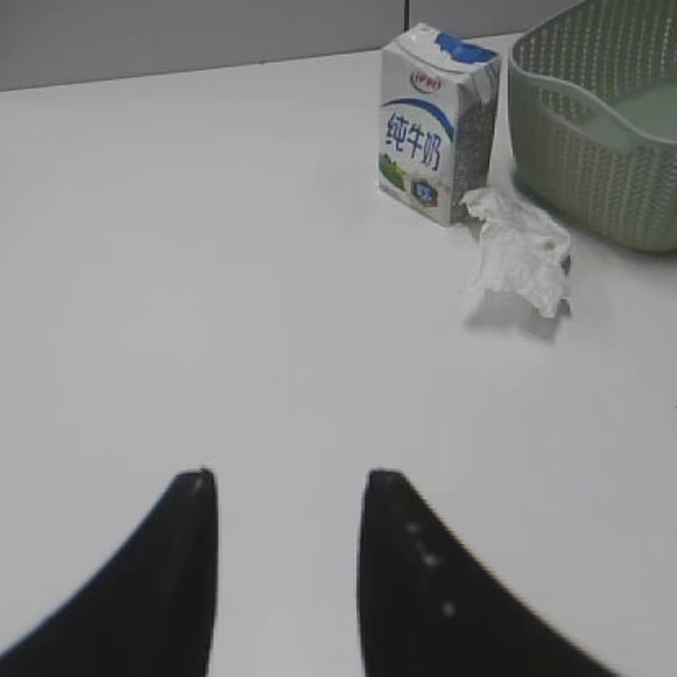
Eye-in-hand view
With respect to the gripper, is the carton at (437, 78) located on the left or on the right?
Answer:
right
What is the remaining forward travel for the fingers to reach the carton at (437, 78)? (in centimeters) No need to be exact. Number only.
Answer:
39
